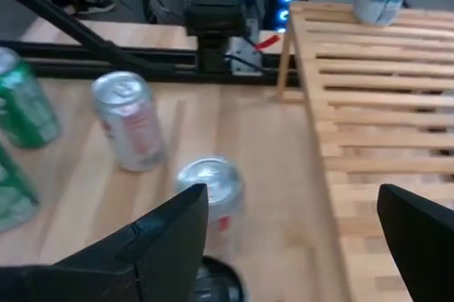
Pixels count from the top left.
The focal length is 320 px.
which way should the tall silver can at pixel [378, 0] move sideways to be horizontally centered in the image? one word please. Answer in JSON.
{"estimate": "left"}
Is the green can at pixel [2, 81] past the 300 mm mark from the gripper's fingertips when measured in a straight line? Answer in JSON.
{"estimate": true}
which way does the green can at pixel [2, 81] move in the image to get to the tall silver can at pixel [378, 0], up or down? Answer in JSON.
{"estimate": "up"}
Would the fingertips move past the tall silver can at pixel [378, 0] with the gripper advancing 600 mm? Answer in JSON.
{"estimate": true}
